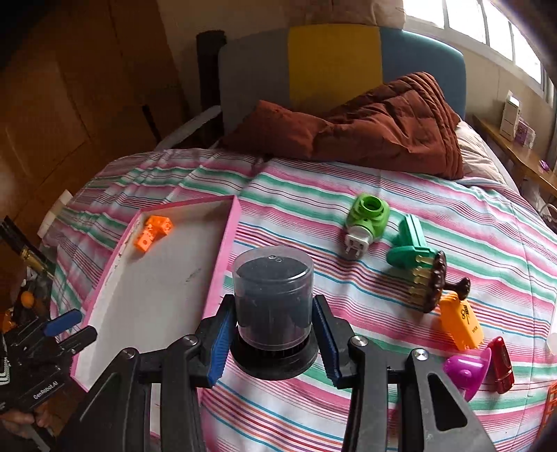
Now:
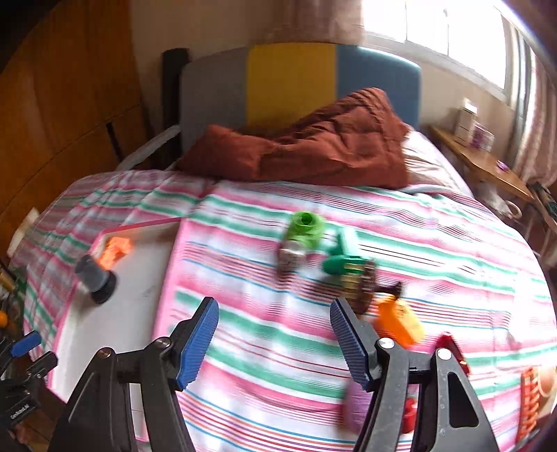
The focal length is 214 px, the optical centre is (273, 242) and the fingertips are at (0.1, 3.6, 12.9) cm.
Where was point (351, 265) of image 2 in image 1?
[422, 258]
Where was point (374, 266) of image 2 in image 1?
[443, 261]
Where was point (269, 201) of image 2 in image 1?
[327, 182]
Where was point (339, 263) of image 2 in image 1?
[407, 255]
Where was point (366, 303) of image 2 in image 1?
[435, 301]
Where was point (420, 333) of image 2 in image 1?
[479, 337]
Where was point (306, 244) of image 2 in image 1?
[371, 231]
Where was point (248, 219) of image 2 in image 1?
[305, 200]
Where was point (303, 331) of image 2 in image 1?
[365, 327]
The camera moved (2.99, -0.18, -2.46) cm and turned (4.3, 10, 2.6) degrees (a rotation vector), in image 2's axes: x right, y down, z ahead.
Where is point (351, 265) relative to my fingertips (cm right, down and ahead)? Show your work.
In image 1: (422, 258)
Lens distortion: too large to triangulate
Estimated depth ~ 22.4 cm
Right of the camera ~ 8.6 cm
Down from the camera ~ 2.5 cm
From the fingertips = (right, down, depth) - fingertips = (8.6, 2.5, 22.4) - (0.1, 3.6, 12.9) = (8.5, -1.1, 9.5) cm
Between the fingers? no
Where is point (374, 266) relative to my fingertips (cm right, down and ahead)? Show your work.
In image 1: (443, 261)
Lens distortion: too large to triangulate
Estimated depth ~ 20.2 cm
Right of the camera ~ 10.3 cm
Down from the camera ~ 2.5 cm
From the fingertips = (right, down, depth) - fingertips = (10.3, 2.5, 20.2) - (0.1, 3.6, 12.9) = (10.2, -1.1, 7.3) cm
Between the fingers? no
